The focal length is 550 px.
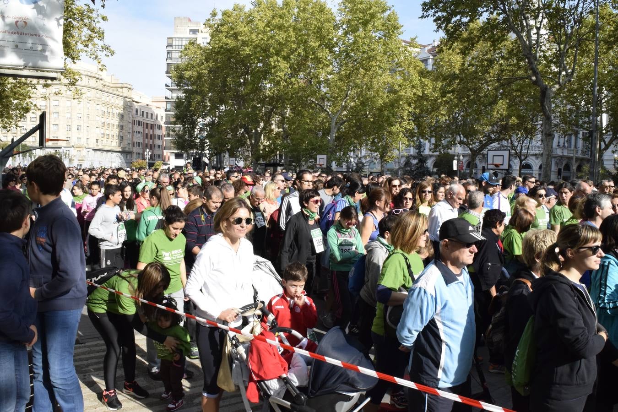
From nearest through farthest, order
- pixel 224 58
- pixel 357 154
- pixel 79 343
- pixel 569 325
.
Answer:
pixel 569 325
pixel 79 343
pixel 224 58
pixel 357 154

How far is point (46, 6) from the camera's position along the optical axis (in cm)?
779

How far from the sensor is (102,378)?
534cm

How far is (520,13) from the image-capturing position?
23.2 m

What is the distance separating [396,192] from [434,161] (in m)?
62.4

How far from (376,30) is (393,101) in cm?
468

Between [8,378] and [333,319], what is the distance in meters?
4.39

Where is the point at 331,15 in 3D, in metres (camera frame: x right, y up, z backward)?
(1.45, 12.38, -35.59)

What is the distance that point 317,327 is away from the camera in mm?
7160

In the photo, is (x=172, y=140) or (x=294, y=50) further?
(x=172, y=140)

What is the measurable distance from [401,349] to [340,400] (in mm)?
506

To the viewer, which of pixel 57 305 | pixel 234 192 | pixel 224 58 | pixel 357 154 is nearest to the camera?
pixel 57 305

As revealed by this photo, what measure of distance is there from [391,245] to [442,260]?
4.63ft

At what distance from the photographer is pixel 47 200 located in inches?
151

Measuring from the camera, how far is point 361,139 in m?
40.0

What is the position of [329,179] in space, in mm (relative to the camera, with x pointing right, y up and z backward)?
(352, 455, -9445)

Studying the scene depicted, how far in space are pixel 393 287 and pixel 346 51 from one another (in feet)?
109

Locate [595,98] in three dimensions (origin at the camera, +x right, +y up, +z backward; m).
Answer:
(12.82, 4.83, -24.47)

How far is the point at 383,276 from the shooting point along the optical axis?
4.12 metres

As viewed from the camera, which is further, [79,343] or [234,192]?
[234,192]

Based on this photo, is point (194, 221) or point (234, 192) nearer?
point (194, 221)

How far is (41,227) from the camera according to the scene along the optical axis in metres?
3.78

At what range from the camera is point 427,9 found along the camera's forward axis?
23.3m
